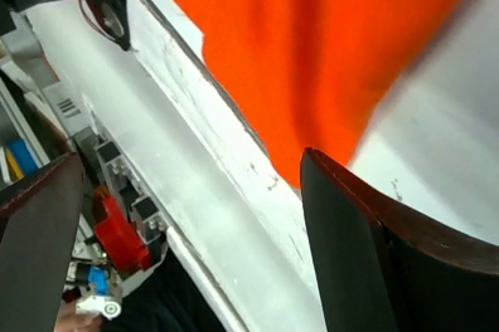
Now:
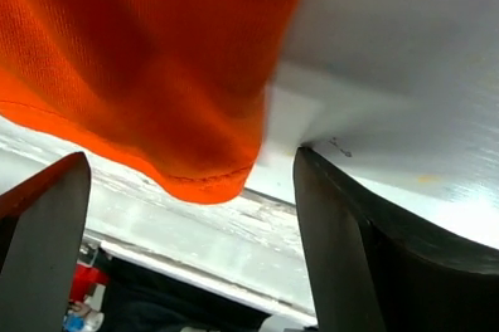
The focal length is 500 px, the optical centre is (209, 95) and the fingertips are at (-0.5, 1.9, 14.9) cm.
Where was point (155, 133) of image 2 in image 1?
[287, 112]
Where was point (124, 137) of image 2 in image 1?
[270, 108]
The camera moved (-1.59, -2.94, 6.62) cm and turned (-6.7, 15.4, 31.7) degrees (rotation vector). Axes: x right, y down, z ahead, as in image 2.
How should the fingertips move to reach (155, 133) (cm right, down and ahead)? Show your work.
In image 1: (287, 112)
Lens distortion: small
With the camera's turn undone = (287, 112) rotated by (6.7, -15.4, -31.7) degrees = (140, 49)
Disparity in y = 49 - 133 = -84 px
Pixels from centre = 49 - 95 = -46 px
Depth = (focal length · move down - pixels from centre · move ahead) / disparity = (500 · (-2.94) - (-46) · 6.62) / (-84) = (-1470 - (-304.52)) / (-84) = -1165.48 / (-84) = 13.9 cm
Right of the camera = (x - centre x) · depth / focal length = (155 - 209) · 13.9 / 500 = -1.5 cm
Down from the camera = (y - centre y) · depth / focal length = (133 - 95) · 13.9 / 500 = 1.1 cm
From the fingertips = (right, down, depth) - fingertips = (-1.5, 1.1, 13.9) - (-0.5, 1.9, 14.9) = (-1.0, -0.8, -1.0) cm
Would the fingertips close on that exact spot? maybe
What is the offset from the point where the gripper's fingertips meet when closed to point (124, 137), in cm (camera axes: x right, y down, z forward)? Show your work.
In image 1: (270, 108)
Lens distortion: small
With the camera's turn undone = (270, 108) rotated by (6.7, -15.4, -31.7) degrees = (123, 54)
Disparity in y = 54 - 137 = -83 px
Pixels from centre = 54 - 95 = -41 px
Depth = (focal length · move down - pixels from centre · move ahead) / disparity = (500 · (-2.94) - (-41) · 6.62) / (-83) = (-1470 - (-271.42)) / (-83) = -1198.58 / (-83) = 14.4 cm
Right of the camera = (x - centre x) · depth / focal length = (124 - 209) · 14.4 / 500 = -2.4 cm
Down from the camera = (y - centre y) · depth / focal length = (137 - 95) · 14.4 / 500 = 1.2 cm
From the fingertips = (right, down, depth) - fingertips = (-2.4, 1.2, 14.4) - (-0.5, 1.9, 14.9) = (-1.9, -0.7, -0.5) cm
Would the fingertips close on that exact spot? yes
